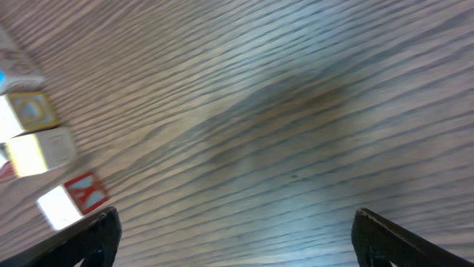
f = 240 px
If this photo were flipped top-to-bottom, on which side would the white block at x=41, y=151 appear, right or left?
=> left
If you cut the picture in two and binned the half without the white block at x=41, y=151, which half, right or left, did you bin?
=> right
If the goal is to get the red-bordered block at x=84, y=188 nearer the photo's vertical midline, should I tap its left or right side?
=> left
